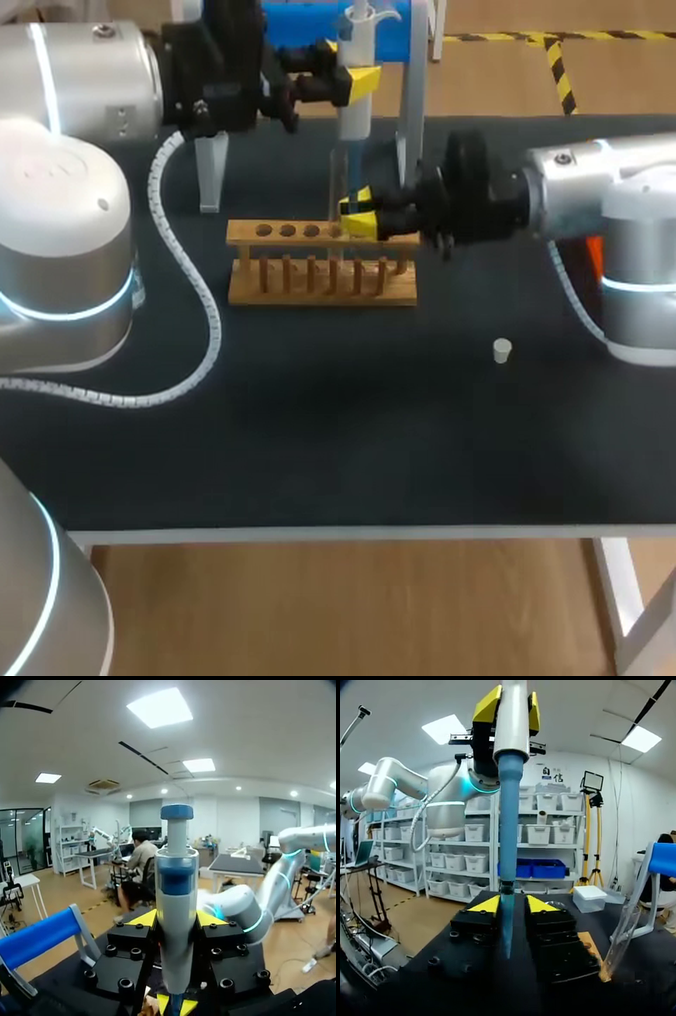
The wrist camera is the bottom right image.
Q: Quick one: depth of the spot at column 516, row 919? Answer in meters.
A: around 0.452 m
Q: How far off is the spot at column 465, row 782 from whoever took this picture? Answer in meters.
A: around 0.322 m
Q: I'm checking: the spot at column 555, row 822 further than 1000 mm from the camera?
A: yes
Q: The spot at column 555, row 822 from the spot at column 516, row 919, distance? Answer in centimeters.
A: around 149.0 cm
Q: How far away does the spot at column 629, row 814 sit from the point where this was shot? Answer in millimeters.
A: around 1971 mm
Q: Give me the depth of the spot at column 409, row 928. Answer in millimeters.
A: around 1235 mm
